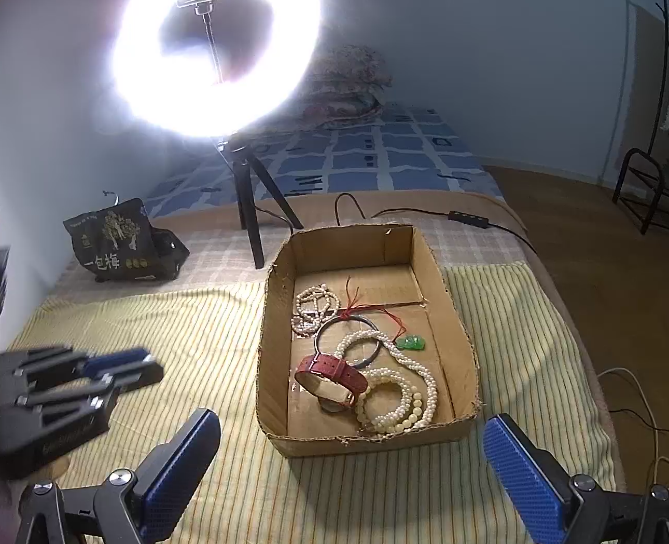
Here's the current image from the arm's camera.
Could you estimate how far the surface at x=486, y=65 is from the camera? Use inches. Approximately 49.0 in.
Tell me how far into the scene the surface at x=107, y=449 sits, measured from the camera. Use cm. Approximately 25.4 cm.
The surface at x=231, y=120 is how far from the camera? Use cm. Approximately 38.7 cm.
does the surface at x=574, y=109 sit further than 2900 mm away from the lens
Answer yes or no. No.
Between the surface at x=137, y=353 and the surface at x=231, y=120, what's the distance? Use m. Approximately 0.324 m.
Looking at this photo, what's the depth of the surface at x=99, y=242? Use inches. Approximately 17.9 in.
